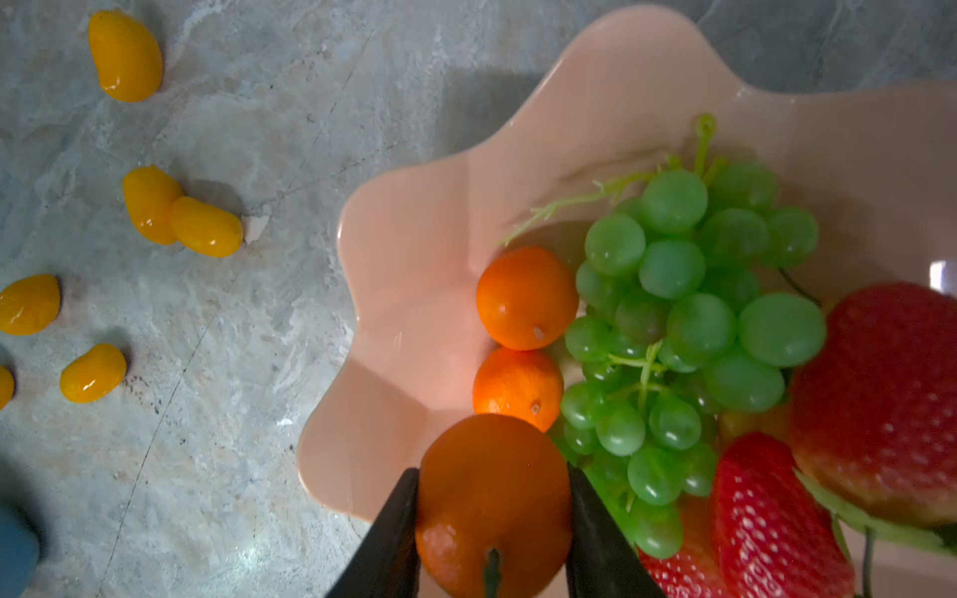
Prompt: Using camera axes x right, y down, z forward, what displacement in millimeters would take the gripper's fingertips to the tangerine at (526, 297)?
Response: (15, -50, 35)

